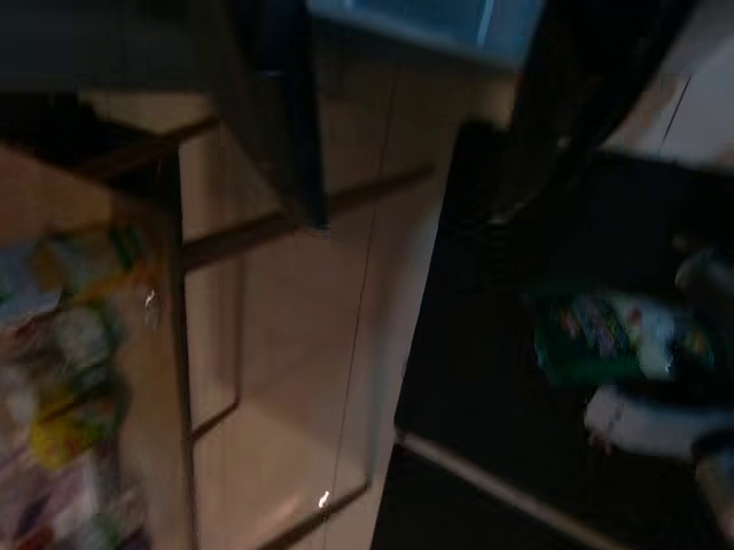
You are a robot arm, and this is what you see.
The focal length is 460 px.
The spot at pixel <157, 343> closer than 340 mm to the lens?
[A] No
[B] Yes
A
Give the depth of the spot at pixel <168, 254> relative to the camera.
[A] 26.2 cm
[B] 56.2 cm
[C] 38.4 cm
B
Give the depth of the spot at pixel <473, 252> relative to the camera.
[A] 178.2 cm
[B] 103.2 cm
B
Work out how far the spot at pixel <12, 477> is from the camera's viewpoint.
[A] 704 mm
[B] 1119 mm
A
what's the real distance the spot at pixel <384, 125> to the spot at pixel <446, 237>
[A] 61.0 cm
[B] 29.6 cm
B
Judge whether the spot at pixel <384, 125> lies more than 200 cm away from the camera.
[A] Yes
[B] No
B
